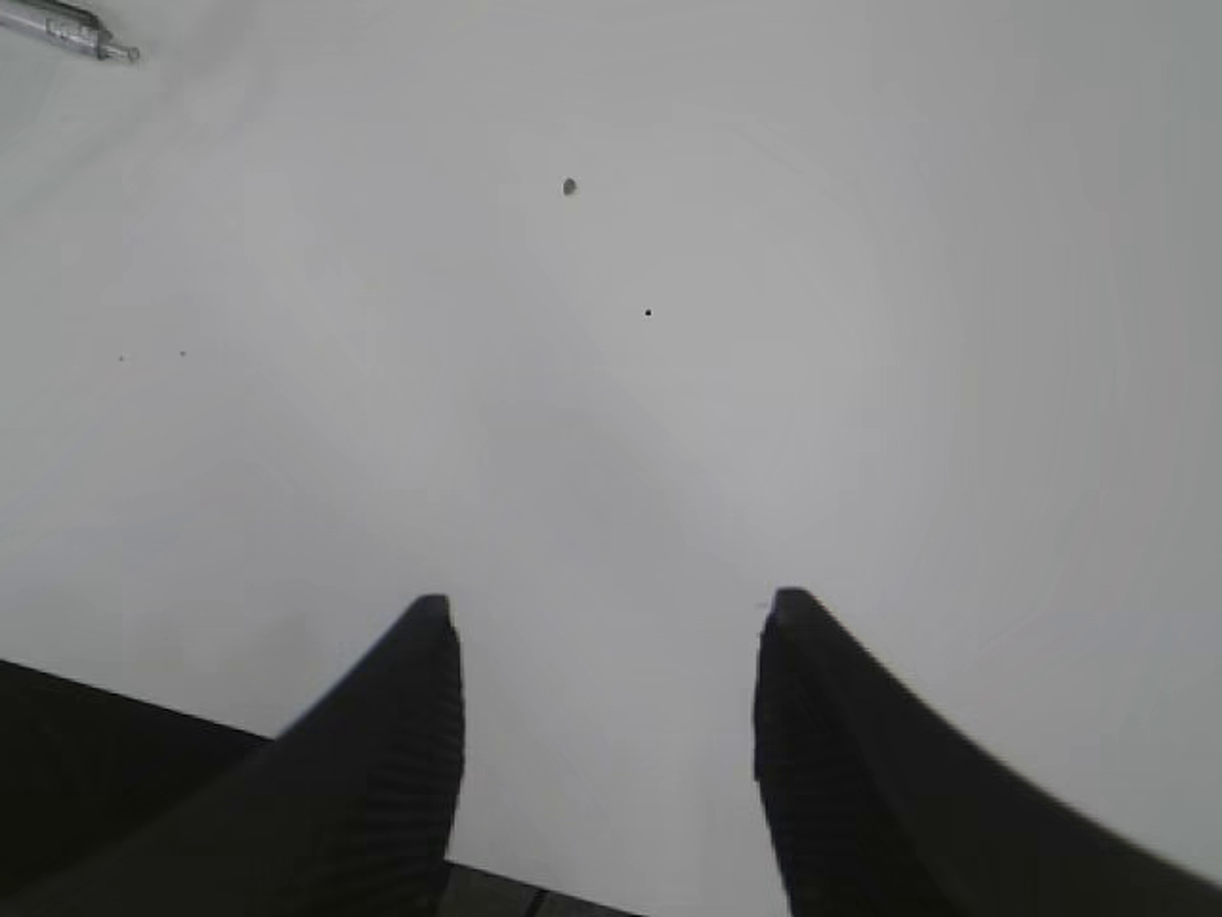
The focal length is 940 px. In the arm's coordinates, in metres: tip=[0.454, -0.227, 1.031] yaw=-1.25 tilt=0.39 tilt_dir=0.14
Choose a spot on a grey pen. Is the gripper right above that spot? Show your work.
Grey pen: at (86, 42)
Going straight down, the gripper lands at: (546, 461)
Gap right in the image ≈ -0.168 m
Gap up in the image ≈ 0.156 m
Image right, in the arm's axes = (cos(yaw), sin(yaw)) = (cos(-1.25), sin(-1.25)) = (0.315, -0.949)
Image up, in the arm's axes = (-sin(yaw), cos(yaw)) = (0.949, 0.315)
Move = gap right × image right + gap up × image up = -0.168 × (0.315, -0.949) + 0.156 × (0.949, 0.315) = (0.095, 0.209) m
Target = tip + move = (0.454, -0.227) + (0.095, 0.209) = (0.549, -0.018) m
Distance to move = √(0.095² + 0.209²) = 0.230 m
Lined up (within 0.02 m)? 0.230 ≥ 0.02, so no
